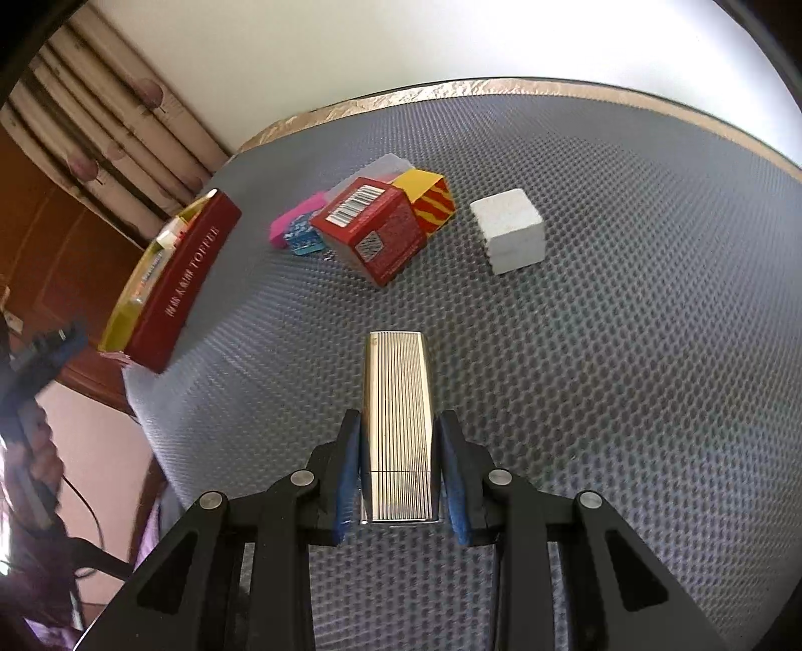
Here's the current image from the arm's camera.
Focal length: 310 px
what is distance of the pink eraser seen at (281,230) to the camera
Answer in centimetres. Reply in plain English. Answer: From the lens, the pink eraser seen at (281,230) is about 24.6 cm away.
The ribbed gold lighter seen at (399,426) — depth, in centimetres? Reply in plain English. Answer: The ribbed gold lighter seen at (399,426) appears at a camera distance of 10.7 cm.
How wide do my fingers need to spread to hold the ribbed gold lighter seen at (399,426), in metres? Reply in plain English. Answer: To fit around the ribbed gold lighter seen at (399,426), the fingers should spread 0.026 m.
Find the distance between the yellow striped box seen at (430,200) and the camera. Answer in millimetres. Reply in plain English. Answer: The estimated depth of the yellow striped box seen at (430,200) from the camera is 183 mm.
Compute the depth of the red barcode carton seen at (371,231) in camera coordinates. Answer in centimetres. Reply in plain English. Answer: The estimated depth of the red barcode carton seen at (371,231) from the camera is 16.3 cm.
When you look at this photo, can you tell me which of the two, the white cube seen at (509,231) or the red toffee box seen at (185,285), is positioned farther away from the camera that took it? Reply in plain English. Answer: Out of the white cube seen at (509,231) and the red toffee box seen at (185,285), the one further from the camera is the red toffee box.
